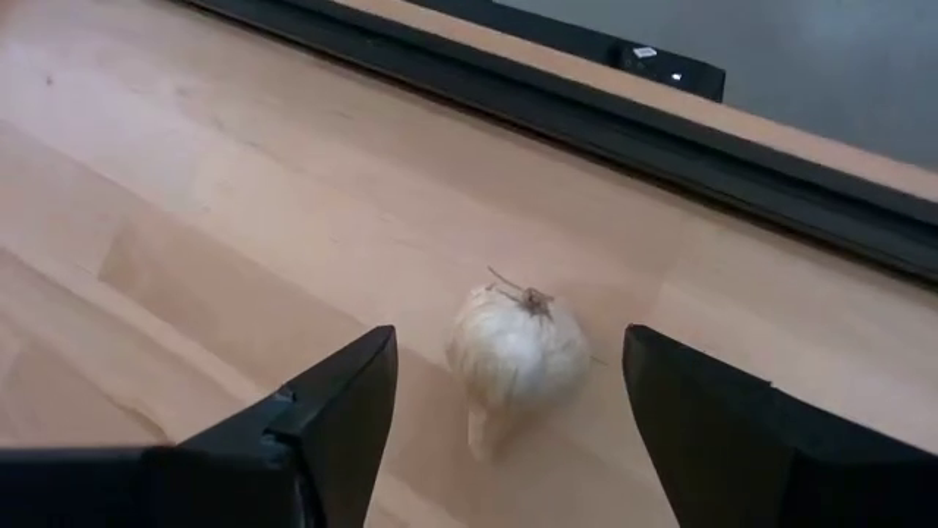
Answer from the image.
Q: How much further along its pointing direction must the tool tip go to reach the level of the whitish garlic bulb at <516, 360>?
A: 0.032 m
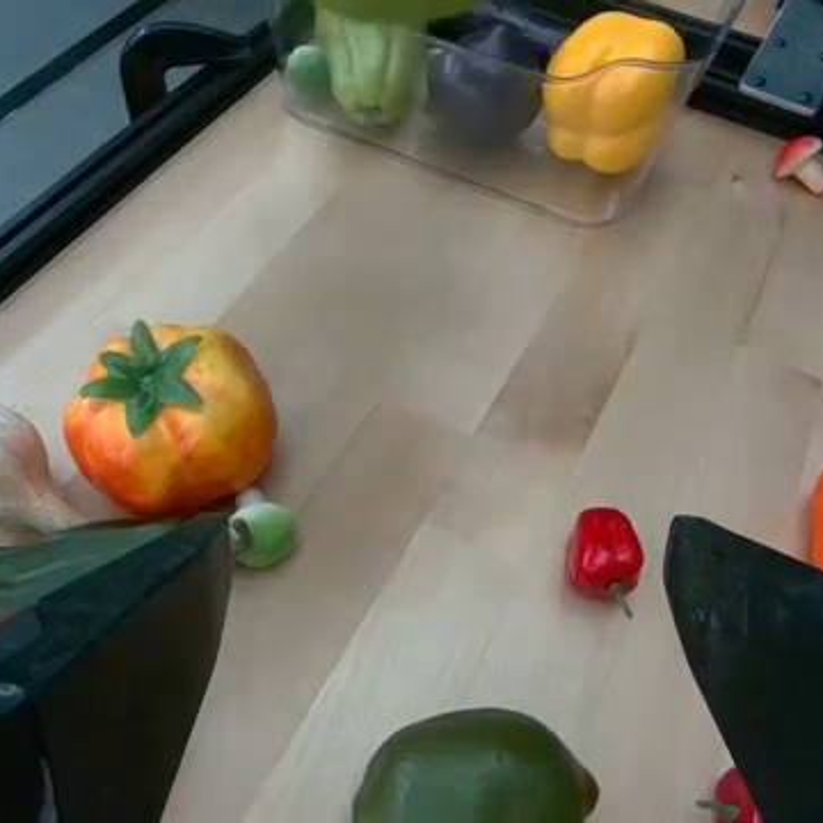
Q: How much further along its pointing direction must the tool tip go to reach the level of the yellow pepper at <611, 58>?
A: 0.346 m
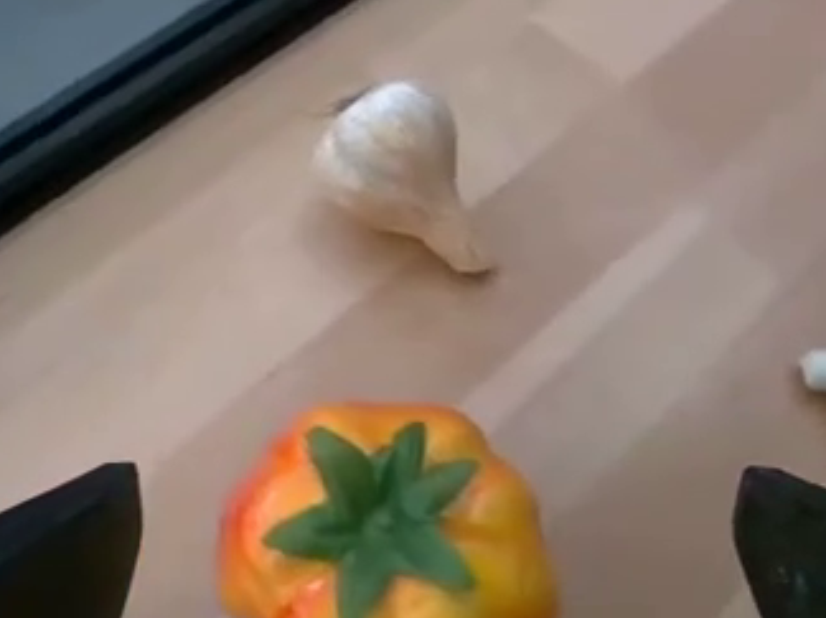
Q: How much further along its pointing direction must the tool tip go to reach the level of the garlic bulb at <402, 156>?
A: 0.149 m
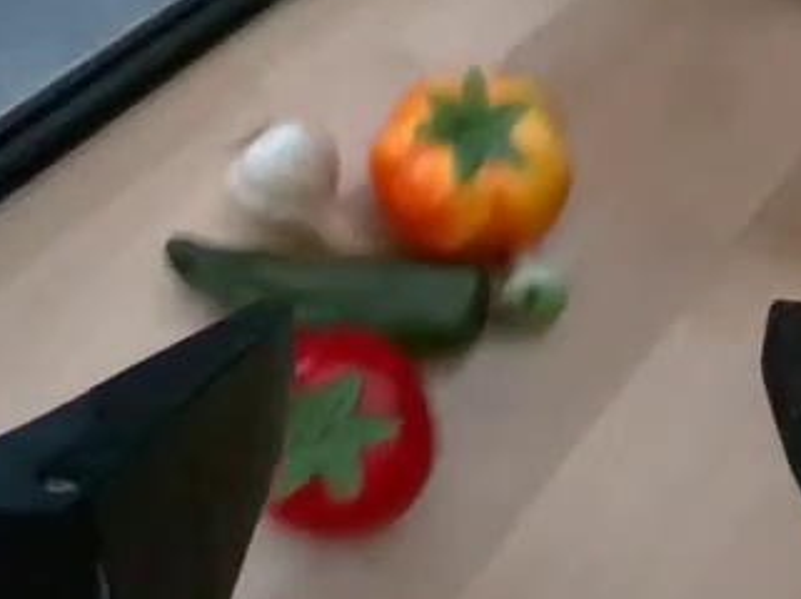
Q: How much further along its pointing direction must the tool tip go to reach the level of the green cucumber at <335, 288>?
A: 0.174 m
